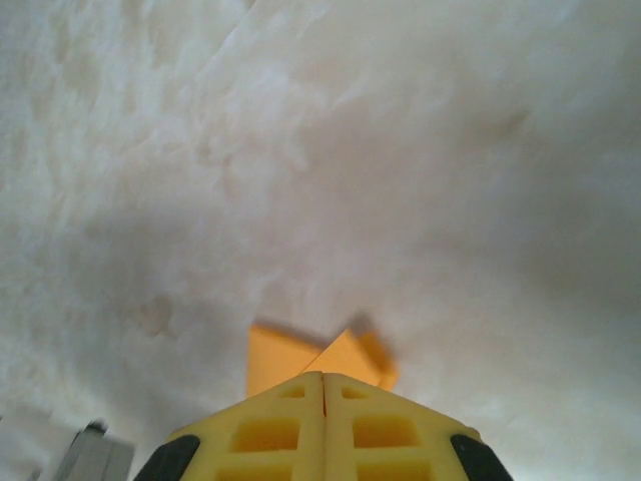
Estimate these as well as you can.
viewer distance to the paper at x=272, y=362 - 7.1 inches.
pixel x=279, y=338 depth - 7.0 inches.
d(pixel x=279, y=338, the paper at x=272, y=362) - 0.5 inches.
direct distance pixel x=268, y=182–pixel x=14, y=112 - 16.7 inches.
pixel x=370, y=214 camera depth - 5.9 inches.
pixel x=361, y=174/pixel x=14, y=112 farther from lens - Pixel x=14, y=112.
